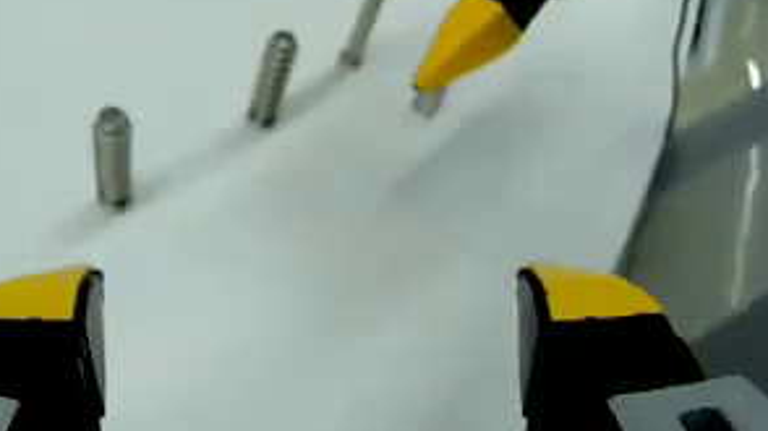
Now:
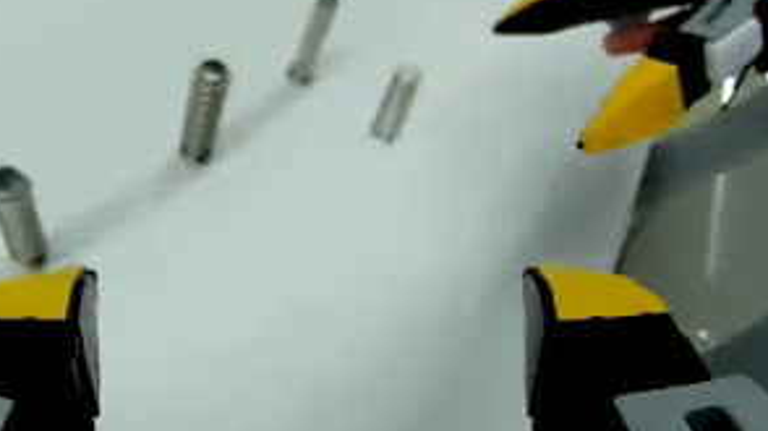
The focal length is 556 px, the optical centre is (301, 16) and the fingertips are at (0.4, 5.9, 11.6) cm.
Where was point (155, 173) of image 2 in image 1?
[226, 133]
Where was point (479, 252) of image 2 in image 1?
[512, 231]
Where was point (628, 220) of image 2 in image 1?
[642, 206]
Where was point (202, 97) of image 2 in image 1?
[273, 63]
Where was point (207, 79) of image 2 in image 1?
[279, 46]
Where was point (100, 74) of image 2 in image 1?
[174, 49]
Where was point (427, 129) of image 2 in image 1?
[464, 110]
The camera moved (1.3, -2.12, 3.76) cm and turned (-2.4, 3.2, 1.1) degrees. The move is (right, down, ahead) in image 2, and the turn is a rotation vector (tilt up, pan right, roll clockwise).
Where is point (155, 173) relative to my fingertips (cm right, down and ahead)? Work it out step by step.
In image 1: (226, 133)
Lens distortion: too large to triangulate
Estimated depth: about 23.5 cm
Right of the camera: about -6.5 cm
Down from the camera: about 7.0 cm
From the fingertips = (right, down, depth) - fingertips = (-6.5, 7.0, 23.5) - (0.4, 5.9, 11.6) = (-6.9, 1.1, 11.9) cm
Between the fingers? no
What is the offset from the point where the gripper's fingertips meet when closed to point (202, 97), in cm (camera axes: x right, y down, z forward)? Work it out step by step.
In image 1: (273, 63)
Lens distortion: small
With the camera's turn undone = (273, 63) rotated by (2.4, -3.2, -1.1) degrees = (243, 41)
Shift in y = 41 - 97 = -56 px
Pixels from centre = 41 - 16 = 25 px
Depth = (focal length * move down - pixels from centre * move ahead) / shift = (556 * (-2.12) - 25 * 3.76) / (-56) = (-1178.72 - 94) / (-56) = -1272.72 / (-56) = 22.7 cm
Right of the camera = (x - centre x) * depth / focal length = (202 - 301) * 22.7 / 556 = -4.0 cm
Down from the camera = (y - centre y) * depth / focal length = (97 - 16) * 22.7 / 556 = 3.3 cm
From the fingertips = (right, down, depth) - fingertips = (-4.0, 3.3, 22.7) - (0.4, 5.9, 11.6) = (-4.4, -2.6, 11.1) cm
Between the fingers? no
